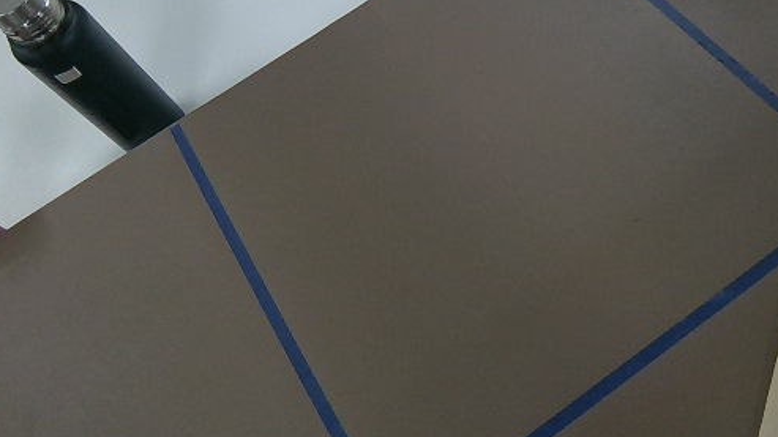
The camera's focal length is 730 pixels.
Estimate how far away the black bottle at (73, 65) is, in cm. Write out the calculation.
Physical size ≈ 6.6 cm
Edge pixels: (54, 89), (103, 29)
Size in the image = √((103 − 54)² + (89 − 29)²) = 77 px
Depth = focal length × physical size / size in the image = 730 × 6.6 / 77 = 62.6 cm
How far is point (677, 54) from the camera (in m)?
0.594
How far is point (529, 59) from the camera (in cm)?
61.8
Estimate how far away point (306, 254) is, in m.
0.569
